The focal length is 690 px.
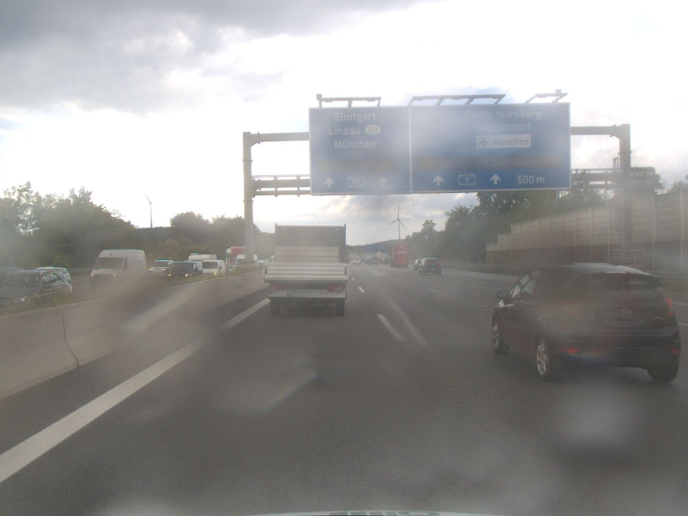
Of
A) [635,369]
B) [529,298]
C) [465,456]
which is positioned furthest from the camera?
[529,298]

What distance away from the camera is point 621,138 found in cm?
4715

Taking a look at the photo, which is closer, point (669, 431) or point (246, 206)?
point (669, 431)

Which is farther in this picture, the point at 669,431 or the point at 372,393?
the point at 372,393

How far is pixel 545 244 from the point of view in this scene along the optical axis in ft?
240

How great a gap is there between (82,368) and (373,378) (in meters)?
3.92

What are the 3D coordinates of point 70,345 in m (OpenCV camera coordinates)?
(-3.76, 1.14, 9.56)

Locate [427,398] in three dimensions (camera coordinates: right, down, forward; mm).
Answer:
(916, 1478, 7652)

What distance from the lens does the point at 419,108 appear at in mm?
45295

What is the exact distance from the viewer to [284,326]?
15.7m

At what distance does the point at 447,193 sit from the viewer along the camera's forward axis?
149 feet

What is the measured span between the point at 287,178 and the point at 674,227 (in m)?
25.3

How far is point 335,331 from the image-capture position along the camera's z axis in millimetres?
14966

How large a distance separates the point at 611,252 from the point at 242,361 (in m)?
50.1

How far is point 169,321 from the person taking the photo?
14.9 m

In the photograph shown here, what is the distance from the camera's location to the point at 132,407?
718cm

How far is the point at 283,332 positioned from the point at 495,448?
31.1 feet

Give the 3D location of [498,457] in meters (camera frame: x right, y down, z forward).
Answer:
(1.20, 1.48, 5.41)

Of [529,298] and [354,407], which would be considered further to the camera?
[529,298]

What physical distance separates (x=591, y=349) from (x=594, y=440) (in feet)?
3.93

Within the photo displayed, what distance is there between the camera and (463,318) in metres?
18.0

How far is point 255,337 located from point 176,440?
7500 mm

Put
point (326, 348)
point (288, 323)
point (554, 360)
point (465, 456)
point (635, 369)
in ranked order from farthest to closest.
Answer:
point (288, 323), point (326, 348), point (554, 360), point (635, 369), point (465, 456)
